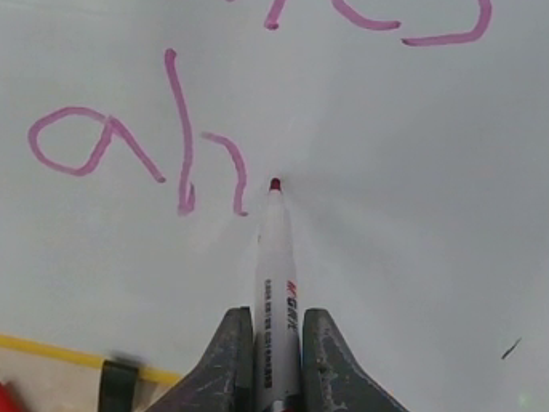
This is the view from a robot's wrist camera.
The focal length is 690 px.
In the comparison between pixel <469, 391> and pixel <456, 234>, the closer to the camera is pixel <456, 234>.
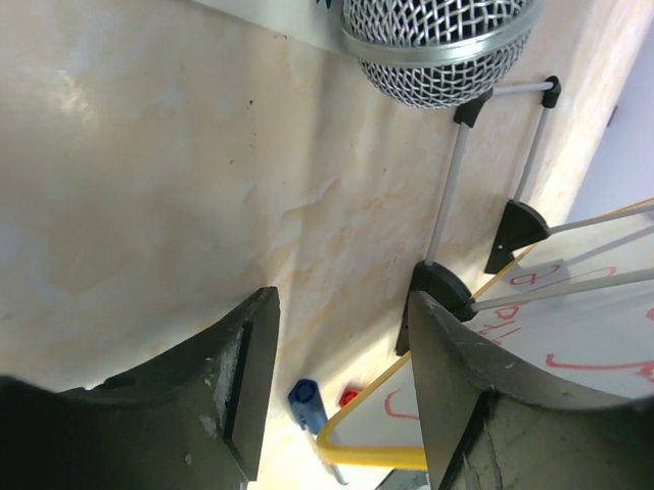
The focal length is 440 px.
In the comparison between pixel <72, 252> and pixel <388, 195>, the closer to the camera is pixel <72, 252>.
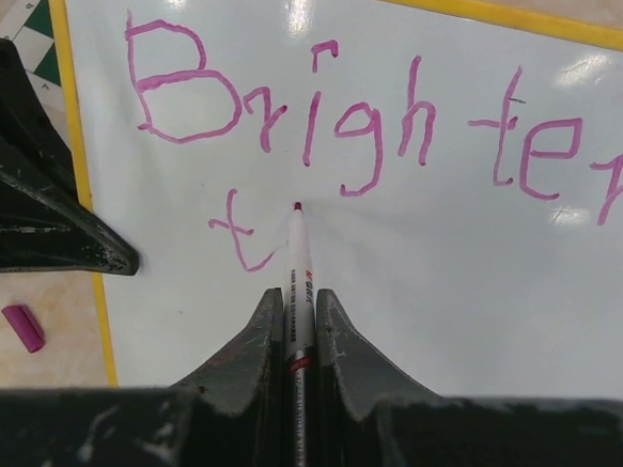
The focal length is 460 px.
In the comparison between pixel <208, 355> and pixel <590, 292>, the closer to the camera is pixel <590, 292>.
